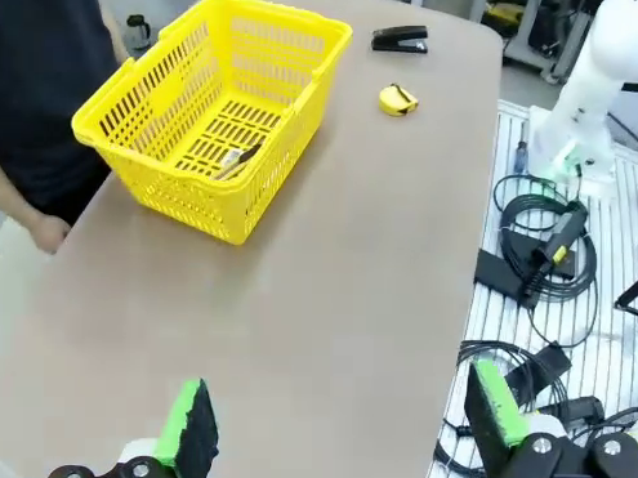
- From where this photo was taken, how far away is the spot at pixel column 114, row 281?
- 61.9 cm from the camera.
- Looking at this photo, what's the depth of the spot at pixel column 602, row 260?
- Close to 84.4 cm.
- I'd like the distance from the camera to the spot at pixel column 68, row 253.
- It's roughly 63.8 cm from the lens.
- Say how far the spot at pixel column 68, row 253 is from the spot at pixel column 114, row 281.
- I'd say 9.8 cm.
- So how far is the spot at pixel column 597, row 206 from the spot at pixel column 624, row 476?
- About 101.6 cm, straight-line.
- I'd like the distance from the camera to the spot at pixel column 150, row 235.
- I'd say 66.2 cm.
- Estimate how far the spot at pixel column 150, row 235 lies from the spot at pixel column 602, row 260 in the physical scene.
- That's roughly 86.0 cm.
- Which is more close to camera, the spot at pixel column 624, row 476 or the spot at pixel column 597, row 206?
- The spot at pixel column 624, row 476 is nearer the lens.
